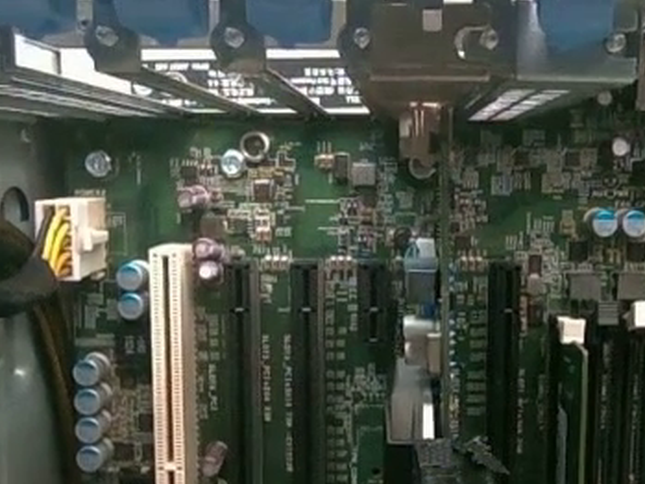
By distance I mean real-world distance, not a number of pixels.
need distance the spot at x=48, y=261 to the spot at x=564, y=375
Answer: 14.8 cm
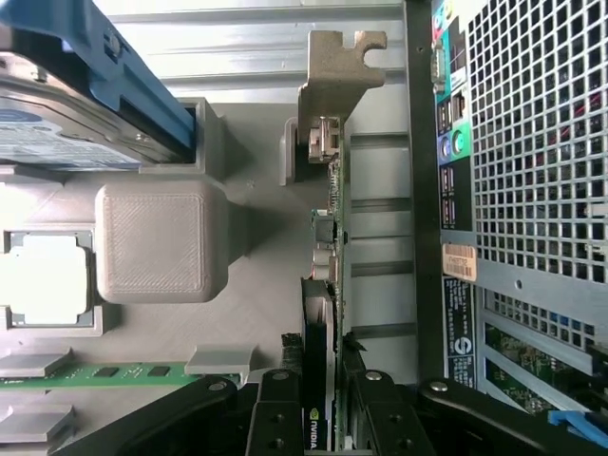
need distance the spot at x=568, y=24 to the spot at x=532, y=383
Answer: 14.0 cm
